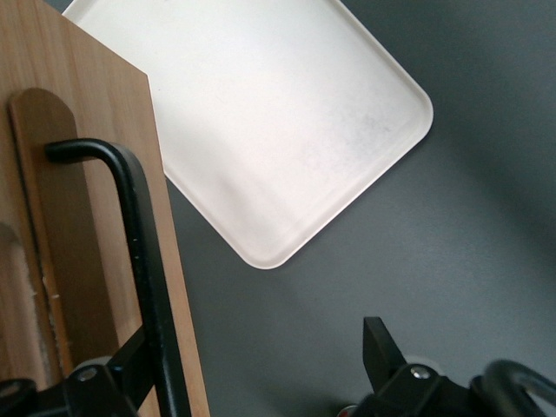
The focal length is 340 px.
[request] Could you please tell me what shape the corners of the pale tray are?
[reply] The visible corners of the tray are rounded.
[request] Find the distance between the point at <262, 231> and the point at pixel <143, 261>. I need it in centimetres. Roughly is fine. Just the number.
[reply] 28
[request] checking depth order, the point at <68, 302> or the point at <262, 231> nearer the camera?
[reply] point at <68, 302>
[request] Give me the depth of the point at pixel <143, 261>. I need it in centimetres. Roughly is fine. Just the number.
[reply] 12
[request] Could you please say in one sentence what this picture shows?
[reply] It shows a pale tray on a dark grey surface beside a wooden object, with black gripper parts along the bottom edge.
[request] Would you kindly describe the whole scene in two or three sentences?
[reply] A wooden object with a curved black bar in front of it takes up the left side of the view. A plain, pale tray lies at an angle on a dark grey surface near the top. Black mechanical parts with screws reach in from the bottom edge, and they appear to belong to the gripper.
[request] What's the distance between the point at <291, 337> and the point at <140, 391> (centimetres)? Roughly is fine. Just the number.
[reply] 31
